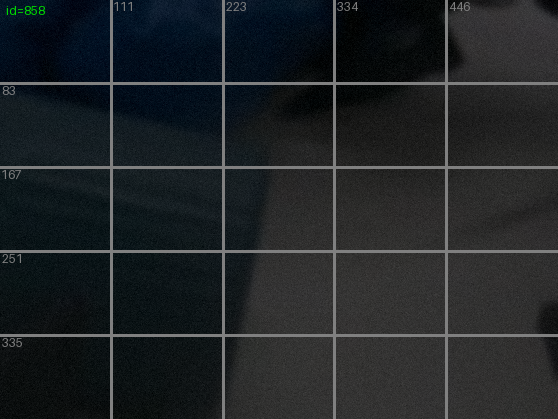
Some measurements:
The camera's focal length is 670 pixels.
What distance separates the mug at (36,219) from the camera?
Around 15.0 cm
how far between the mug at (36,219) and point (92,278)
Around 1.8 cm
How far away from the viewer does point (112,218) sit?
Around 15.3 cm
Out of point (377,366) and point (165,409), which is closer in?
Point (165,409)
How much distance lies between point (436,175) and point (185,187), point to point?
Around 15.9 cm
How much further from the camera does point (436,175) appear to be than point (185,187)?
Around 13.1 cm
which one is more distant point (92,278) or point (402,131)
Point (402,131)
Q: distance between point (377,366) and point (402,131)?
Around 13.6 cm
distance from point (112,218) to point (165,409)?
Around 4.8 cm
